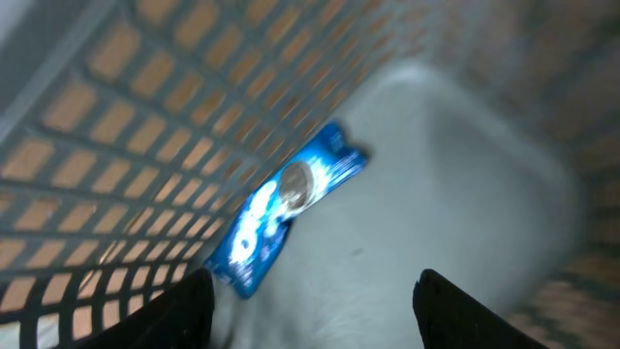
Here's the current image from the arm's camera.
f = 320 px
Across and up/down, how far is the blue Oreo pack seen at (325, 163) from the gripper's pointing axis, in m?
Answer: 0.012 to the right / 0.048 down
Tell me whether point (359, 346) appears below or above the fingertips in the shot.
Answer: below
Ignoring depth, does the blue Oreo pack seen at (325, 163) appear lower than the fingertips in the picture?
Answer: no
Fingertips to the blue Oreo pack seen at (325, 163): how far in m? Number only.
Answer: 0.207
